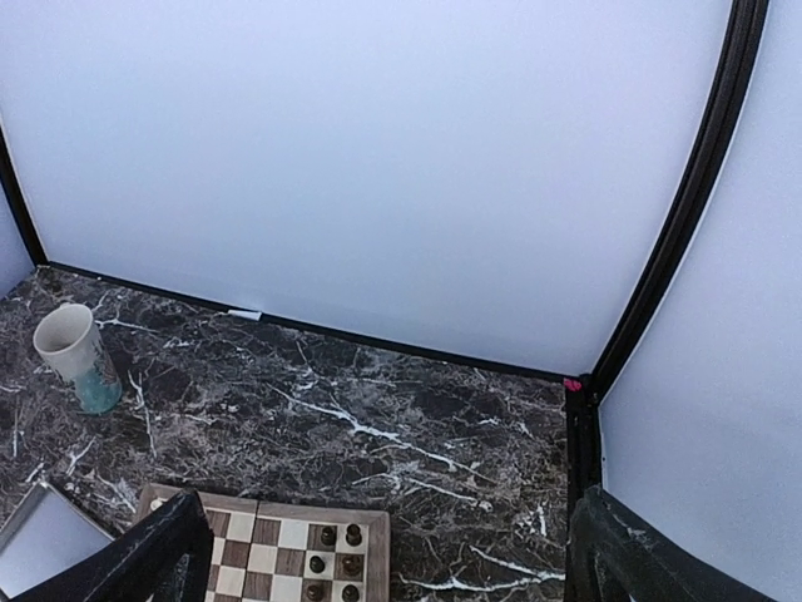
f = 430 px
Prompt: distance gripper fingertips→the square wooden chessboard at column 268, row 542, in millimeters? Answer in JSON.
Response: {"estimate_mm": 374}

